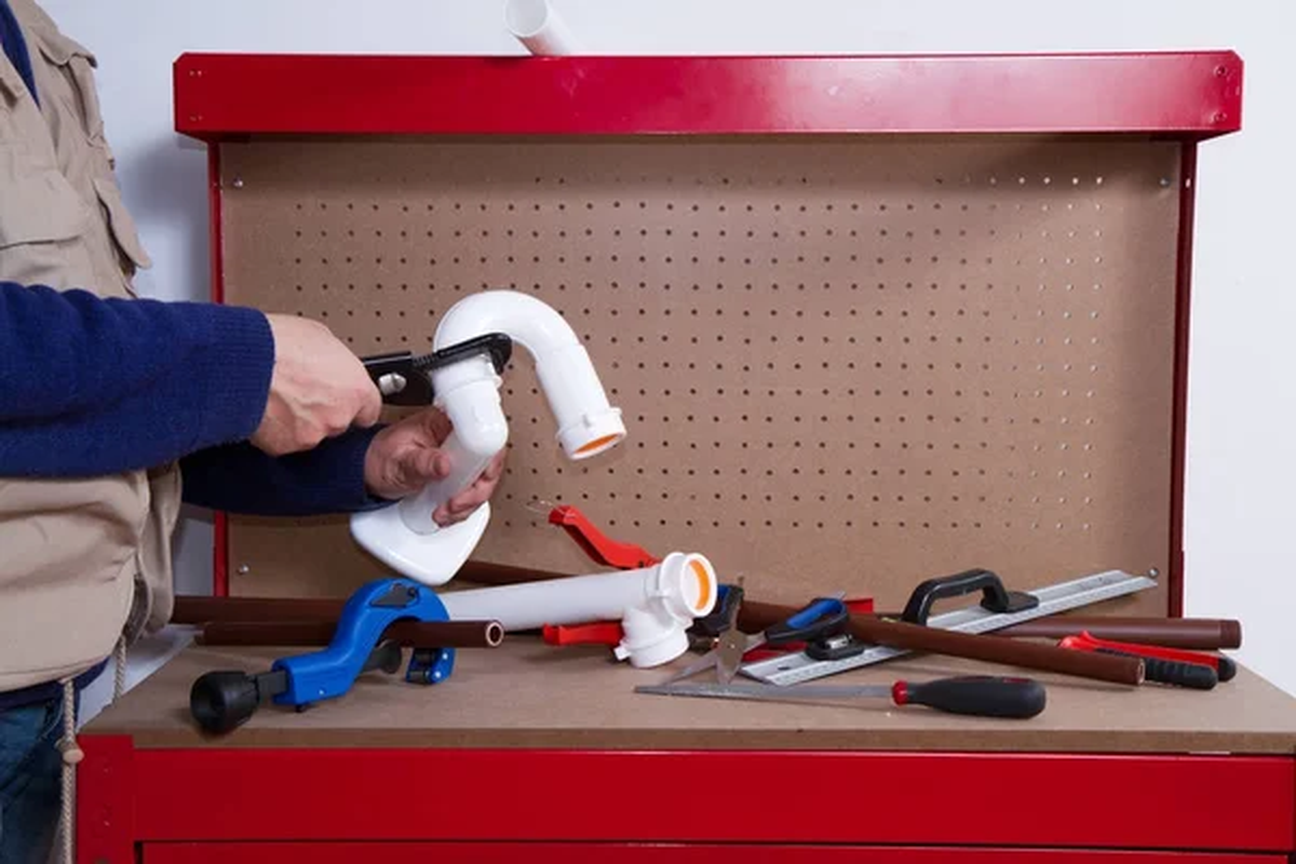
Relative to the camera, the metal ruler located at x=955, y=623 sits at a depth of 4.7ft.
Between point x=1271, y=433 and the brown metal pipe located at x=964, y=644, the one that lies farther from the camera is point x=1271, y=433.
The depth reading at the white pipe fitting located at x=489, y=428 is 4.3ft.
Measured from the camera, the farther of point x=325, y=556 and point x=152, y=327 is point x=325, y=556.
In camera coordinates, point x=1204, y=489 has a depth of 5.3ft.
